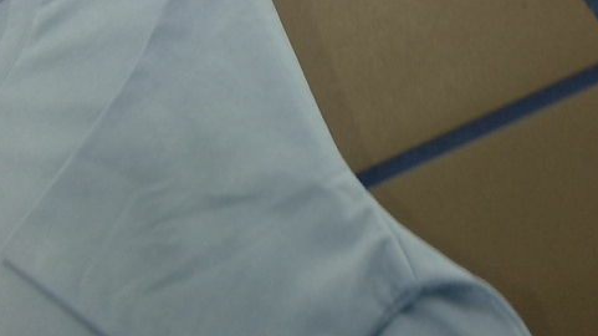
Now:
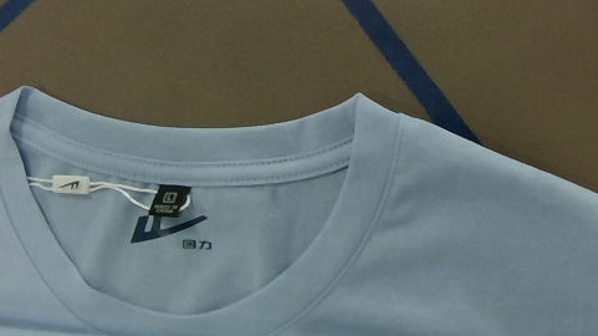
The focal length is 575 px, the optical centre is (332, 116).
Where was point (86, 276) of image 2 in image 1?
out of view
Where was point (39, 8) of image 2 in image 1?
[430, 169]
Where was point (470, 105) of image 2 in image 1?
out of view
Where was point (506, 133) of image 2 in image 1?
out of view
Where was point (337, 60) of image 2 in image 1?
out of view
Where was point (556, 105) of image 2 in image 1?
out of view
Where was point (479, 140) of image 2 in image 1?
out of view
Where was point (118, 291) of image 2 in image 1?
out of view
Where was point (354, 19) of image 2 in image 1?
out of view
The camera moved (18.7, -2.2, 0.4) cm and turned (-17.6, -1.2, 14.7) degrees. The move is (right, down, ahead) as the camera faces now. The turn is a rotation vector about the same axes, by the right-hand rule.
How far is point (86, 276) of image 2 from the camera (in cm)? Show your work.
Match in image 1: out of view, so can't triangulate
Depth by eye ≈ 25.9 cm
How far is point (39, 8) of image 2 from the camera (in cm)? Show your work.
Match in image 1: (430, 169)
Lens distortion: small
Without the rotation = (430, 169) rotated by (17.6, 1.2, -14.7) degrees = (433, -37)
Shift in x = 433 - 39 = 394 px
Pixels from centre = 433 - 332 = 101 px
Depth = (focal length · move right - pixels from centre · move ahead) / shift = (575 · 18.7 - 101 · 0.4) / 394 = (10752.5 - 40.4) / 394 = 10712.1 / 394 = 27.2 cm
